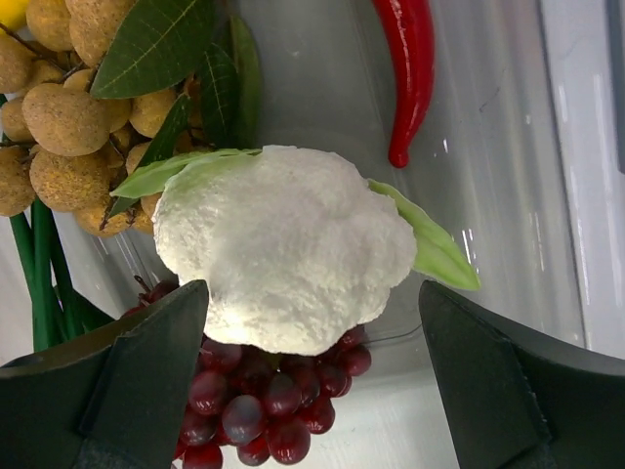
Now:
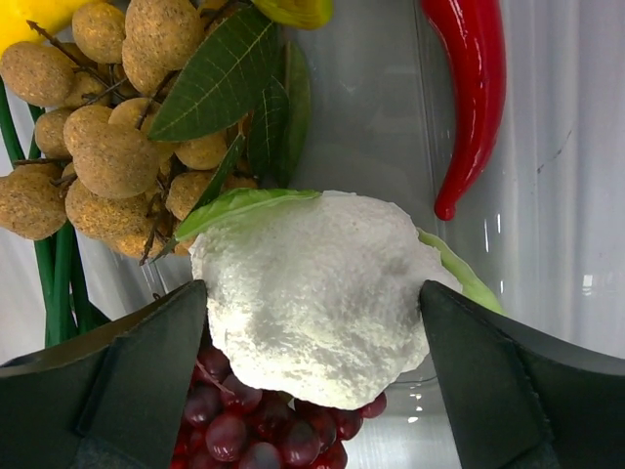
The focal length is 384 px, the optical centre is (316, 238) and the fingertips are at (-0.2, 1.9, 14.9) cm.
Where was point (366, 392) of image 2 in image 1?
[322, 334]
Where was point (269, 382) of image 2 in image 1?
[233, 334]
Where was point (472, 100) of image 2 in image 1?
[402, 42]
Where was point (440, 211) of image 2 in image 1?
[394, 159]
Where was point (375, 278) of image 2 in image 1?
[312, 221]
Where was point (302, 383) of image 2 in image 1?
[260, 331]
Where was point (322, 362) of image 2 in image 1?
[273, 307]
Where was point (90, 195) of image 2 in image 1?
[51, 163]
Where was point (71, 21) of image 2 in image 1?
[25, 13]
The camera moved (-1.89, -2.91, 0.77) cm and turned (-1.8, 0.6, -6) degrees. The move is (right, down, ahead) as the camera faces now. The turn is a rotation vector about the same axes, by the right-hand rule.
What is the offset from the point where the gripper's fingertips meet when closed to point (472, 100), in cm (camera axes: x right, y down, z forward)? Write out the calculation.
In image 1: (402, 42)
Lens distortion: small
With the camera's turn undone = (402, 42) rotated by (1.8, -0.6, 6) degrees = (420, 37)
Disparity in y = 37 − 100 = -63 px
Pixels from centre = 37 − 238 = -201 px
Depth = (focal length × move down − pixels from centre × move ahead) / disparity = (384 × (-2.91) − (-201) × 0.77) / (-63) = (-1117.44 − (-154.77)) / (-63) = -962.67 / (-63) = 15.3 cm
Right of the camera = (x − centre x) × depth / focal length = (472 − 316) × 15.3 / 384 = 6.2 cm
Down from the camera = (y − centre y) × depth / focal length = (100 − 238) × 15.3 / 384 = -5.5 cm
From the fingertips = (right, down, depth) − fingertips = (6.2, -5.5, 15.3) − (-0.2, 1.9, 14.9) = (6.4, -7.4, 0.4) cm
Between the fingers? no
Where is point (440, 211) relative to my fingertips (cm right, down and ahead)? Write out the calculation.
In image 1: (394, 159)
Lens distortion: small
With the camera's turn undone = (394, 159) rotated by (1.8, -0.6, 6) degrees = (399, 155)
Disparity in y = 155 − 211 = -56 px
Pixels from centre = 155 − 238 = -83 px
Depth = (focal length × move down − pixels from centre × move ahead) / disparity = (384 × (-2.91) − (-83) × 0.77) / (-56) = (-1117.44 − (-63.91)) / (-56) = -1053.53 / (-56) = 18.8 cm
Right of the camera = (x − centre x) × depth / focal length = (440 − 316) × 18.8 / 384 = 6.1 cm
Down from the camera = (y − centre y) × depth / focal length = (211 − 238) × 18.8 / 384 = -1.3 cm
From the fingertips = (right, down, depth) − fingertips = (6.1, -1.3, 18.8) − (-0.2, 1.9, 14.9) = (6.3, -3.2, 3.9) cm
Between the fingers? no
